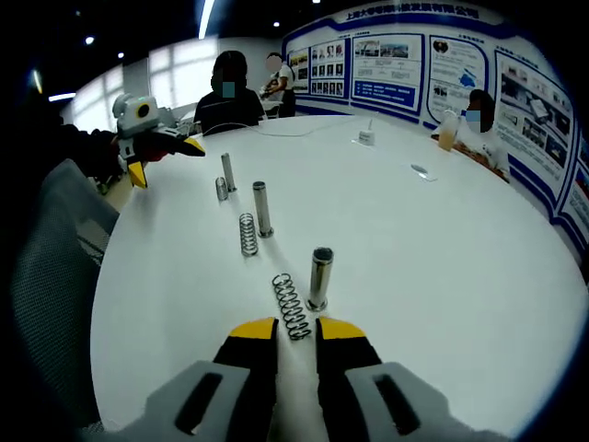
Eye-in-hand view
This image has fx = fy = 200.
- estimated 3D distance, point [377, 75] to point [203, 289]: 2.770 m
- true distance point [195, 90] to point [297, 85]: 2.189 m
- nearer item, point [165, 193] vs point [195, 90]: Point [165, 193]
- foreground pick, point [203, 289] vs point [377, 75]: Point [203, 289]
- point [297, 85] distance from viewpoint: 3.313 m
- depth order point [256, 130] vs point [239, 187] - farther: Point [256, 130]
